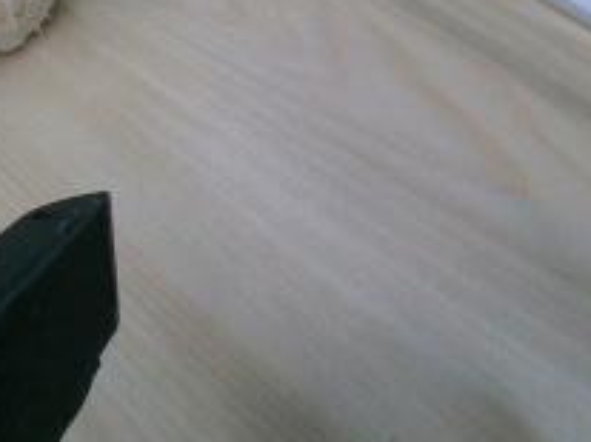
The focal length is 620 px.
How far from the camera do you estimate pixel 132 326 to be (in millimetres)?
140

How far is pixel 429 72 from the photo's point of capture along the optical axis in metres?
0.17

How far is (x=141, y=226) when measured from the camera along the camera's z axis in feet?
0.50

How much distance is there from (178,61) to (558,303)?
4.67 inches

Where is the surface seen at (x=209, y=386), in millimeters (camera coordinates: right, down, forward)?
(-18, 35, 134)

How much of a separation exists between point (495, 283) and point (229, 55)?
9.6cm

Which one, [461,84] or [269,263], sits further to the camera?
[461,84]

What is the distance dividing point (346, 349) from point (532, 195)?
6.0 centimetres

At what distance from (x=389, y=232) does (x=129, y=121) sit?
0.07 meters

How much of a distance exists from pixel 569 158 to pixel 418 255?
49mm

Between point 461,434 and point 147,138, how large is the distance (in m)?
0.10

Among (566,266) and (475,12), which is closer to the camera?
(566,266)

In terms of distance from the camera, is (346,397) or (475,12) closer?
(346,397)

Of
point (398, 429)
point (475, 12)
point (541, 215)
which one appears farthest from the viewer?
point (475, 12)

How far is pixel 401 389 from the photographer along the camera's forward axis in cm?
13.1

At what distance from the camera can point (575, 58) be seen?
171mm

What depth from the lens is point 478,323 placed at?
0.14 meters

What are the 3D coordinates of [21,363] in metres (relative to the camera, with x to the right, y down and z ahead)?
(-0.029, 0.015, 0.068)

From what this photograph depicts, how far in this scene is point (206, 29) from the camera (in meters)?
0.18

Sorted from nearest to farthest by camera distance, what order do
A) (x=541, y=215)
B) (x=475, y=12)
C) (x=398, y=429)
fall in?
1. (x=398, y=429)
2. (x=541, y=215)
3. (x=475, y=12)

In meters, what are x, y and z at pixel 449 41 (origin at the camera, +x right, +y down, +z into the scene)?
(0.045, -0.052, 0.176)

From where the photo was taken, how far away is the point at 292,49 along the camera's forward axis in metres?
0.18

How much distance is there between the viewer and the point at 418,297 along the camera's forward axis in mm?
140
